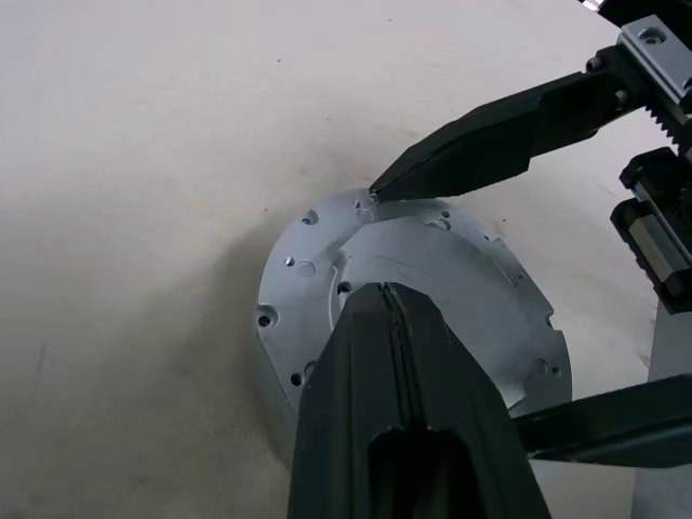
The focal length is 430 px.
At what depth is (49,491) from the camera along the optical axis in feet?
0.321

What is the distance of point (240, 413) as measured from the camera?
0.395ft

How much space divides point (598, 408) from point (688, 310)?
0.197 ft

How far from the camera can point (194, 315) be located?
0.431 feet

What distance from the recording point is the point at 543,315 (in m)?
0.135

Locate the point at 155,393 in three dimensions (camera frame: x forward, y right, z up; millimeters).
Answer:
(115, -52, -37)

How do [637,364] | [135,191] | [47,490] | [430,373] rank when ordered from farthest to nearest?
1. [637,364]
2. [135,191]
3. [47,490]
4. [430,373]

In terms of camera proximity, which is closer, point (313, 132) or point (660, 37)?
point (660, 37)

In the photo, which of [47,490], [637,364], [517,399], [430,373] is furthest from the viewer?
[637,364]

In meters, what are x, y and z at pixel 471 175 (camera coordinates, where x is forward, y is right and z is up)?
(0.137, 0.040, 0.027)

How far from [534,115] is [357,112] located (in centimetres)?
10.6

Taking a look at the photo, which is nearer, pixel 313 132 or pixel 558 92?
pixel 558 92

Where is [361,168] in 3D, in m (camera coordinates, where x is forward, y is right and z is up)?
(0.195, 0.007, 0.041)

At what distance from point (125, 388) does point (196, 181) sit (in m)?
0.080

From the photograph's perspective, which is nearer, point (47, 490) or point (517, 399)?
point (47, 490)

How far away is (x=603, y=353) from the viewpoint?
0.179 m

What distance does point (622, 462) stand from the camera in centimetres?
9.0

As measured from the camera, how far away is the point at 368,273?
12.3 centimetres

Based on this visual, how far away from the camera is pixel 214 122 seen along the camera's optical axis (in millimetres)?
180

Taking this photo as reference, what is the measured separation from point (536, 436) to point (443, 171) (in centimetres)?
8.0

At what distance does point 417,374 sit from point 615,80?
0.380ft

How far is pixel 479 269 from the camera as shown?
5.37 inches

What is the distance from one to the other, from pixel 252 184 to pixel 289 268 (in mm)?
63
